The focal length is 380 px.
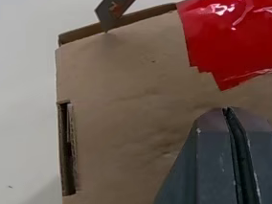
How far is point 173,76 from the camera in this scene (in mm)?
124

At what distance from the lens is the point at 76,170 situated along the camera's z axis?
0.112 m

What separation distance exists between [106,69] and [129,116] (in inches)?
1.02

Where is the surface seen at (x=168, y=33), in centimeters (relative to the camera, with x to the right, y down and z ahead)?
(1.2, -2.5, 13.8)

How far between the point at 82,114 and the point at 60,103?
1.2cm

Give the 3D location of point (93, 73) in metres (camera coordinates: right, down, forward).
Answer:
(-0.015, -0.010, 0.138)

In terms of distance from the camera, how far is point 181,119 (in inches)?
4.40

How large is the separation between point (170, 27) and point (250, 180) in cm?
8.8

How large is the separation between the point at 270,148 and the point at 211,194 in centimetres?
1.7

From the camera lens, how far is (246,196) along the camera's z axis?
6.1cm

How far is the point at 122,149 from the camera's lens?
111mm

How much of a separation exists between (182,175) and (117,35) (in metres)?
0.090

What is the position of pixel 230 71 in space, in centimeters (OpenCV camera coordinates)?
(3.0, -1.0, 11.8)

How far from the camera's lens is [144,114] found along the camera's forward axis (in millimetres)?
117

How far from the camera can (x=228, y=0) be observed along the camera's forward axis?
14.1 centimetres

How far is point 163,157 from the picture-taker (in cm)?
10.5

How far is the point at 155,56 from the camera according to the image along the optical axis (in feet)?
0.436

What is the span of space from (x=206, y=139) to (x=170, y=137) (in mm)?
36
